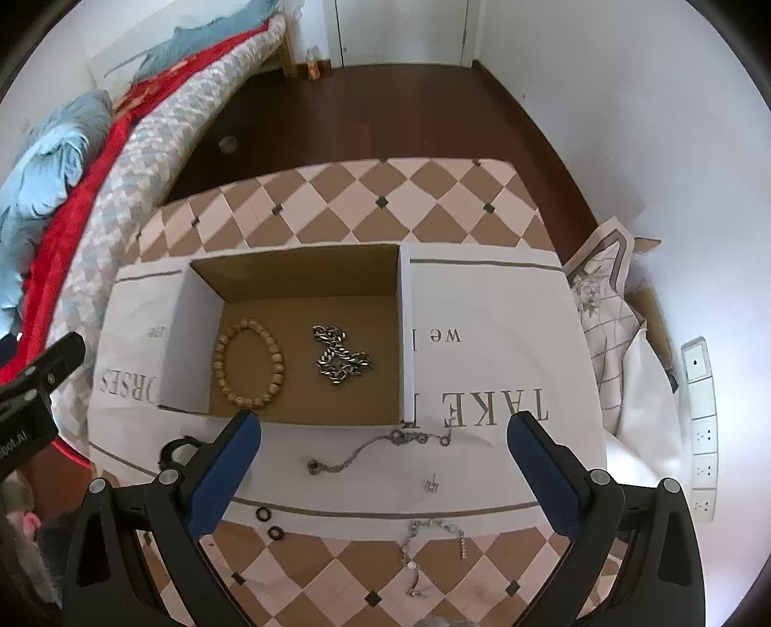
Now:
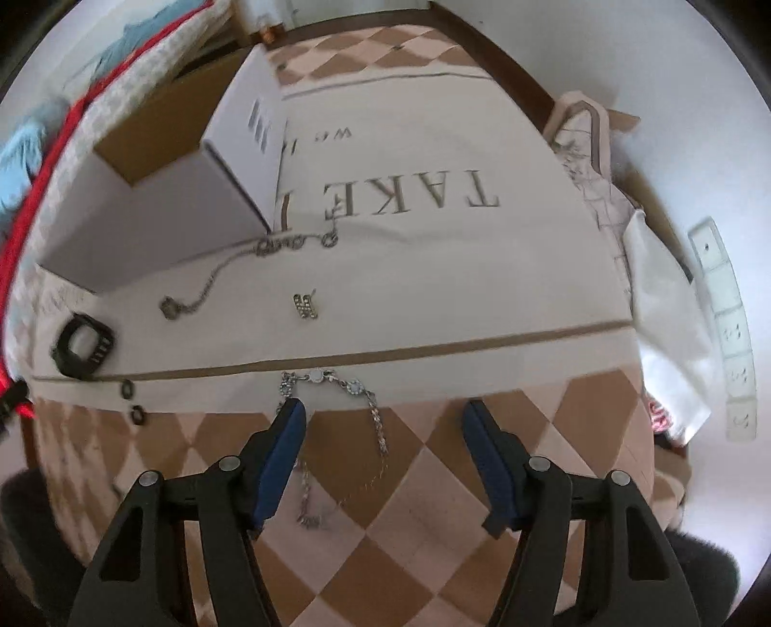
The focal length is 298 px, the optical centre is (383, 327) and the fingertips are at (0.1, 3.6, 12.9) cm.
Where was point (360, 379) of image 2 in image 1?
[458, 524]
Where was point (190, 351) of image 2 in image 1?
[336, 500]
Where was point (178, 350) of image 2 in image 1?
[324, 498]
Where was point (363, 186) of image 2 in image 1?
[468, 398]
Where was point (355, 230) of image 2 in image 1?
[463, 437]
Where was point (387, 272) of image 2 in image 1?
[479, 466]
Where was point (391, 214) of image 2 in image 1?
[485, 426]
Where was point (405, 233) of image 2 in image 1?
[493, 442]
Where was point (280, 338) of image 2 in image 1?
[410, 501]
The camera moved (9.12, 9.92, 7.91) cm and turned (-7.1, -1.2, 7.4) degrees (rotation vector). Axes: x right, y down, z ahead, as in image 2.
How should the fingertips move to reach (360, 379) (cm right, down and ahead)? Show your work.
In image 1: (458, 524)
Lens distortion: too large to triangulate
Estimated depth ≈ 13.0 cm
Right of the camera = (x − centre x) × depth ÷ focal length = (360 − 383) × 13.0 ÷ 298 = -1.0 cm
Down from the camera = (y − centre y) × depth ÷ focal length = (379 − 327) × 13.0 ÷ 298 = 2.3 cm
Offset = (right, down, depth) − fingertips = (-1.0, 2.3, 13.0) − (0.1, 3.6, 12.9) = (-1.1, -1.3, 0.1) cm
If I closed now, would that point be between the fingertips? maybe
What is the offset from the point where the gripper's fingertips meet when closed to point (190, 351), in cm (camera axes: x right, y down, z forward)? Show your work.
In image 1: (336, 500)
Lens distortion: too large to triangulate
Estimated depth ≈ 14.0 cm
Right of the camera ≈ -10.8 cm
Down from the camera ≈ 1.3 cm
Offset = (right, down, depth) − fingertips = (-10.8, 1.3, 14.0) − (0.1, 3.6, 12.9) = (-10.9, -2.3, 1.1) cm
If I closed now, would that point be between the fingertips? no
